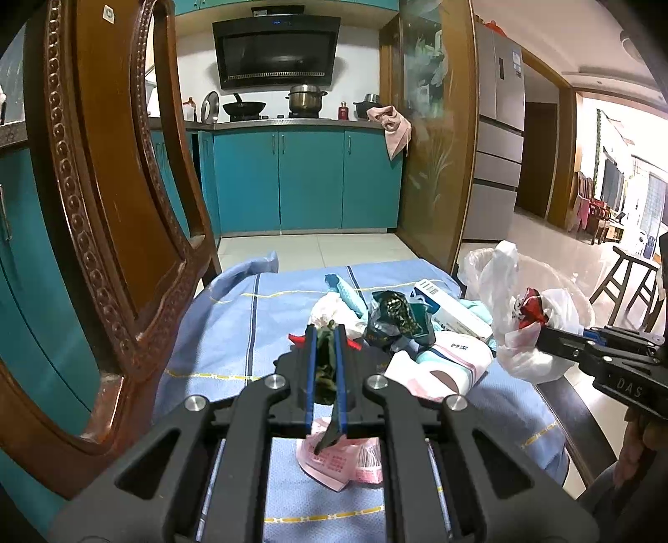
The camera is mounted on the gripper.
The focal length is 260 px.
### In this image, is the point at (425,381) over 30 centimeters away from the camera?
nope

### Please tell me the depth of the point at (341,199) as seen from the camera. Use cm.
169.6 centimeters

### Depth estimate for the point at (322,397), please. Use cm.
10.3 centimeters

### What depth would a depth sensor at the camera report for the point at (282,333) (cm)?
32.4 centimeters

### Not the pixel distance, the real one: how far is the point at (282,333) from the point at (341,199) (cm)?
149.0 centimeters

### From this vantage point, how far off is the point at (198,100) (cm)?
158.2 centimeters

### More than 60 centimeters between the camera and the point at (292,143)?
yep

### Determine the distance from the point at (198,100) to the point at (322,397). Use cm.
229.5 centimeters

